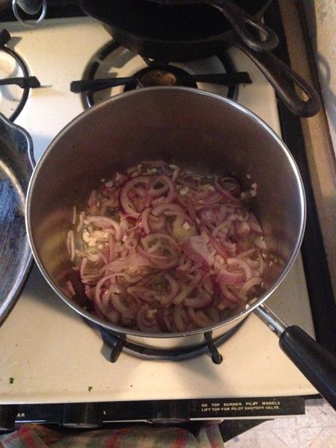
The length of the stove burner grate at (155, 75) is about 19.5 cm.
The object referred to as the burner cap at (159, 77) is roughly 7.7 cm long.
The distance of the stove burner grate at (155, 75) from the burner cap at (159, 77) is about 0.4 cm.
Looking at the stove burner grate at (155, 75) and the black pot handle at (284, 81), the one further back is the stove burner grate.
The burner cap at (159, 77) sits 72.0 cm from the camera.
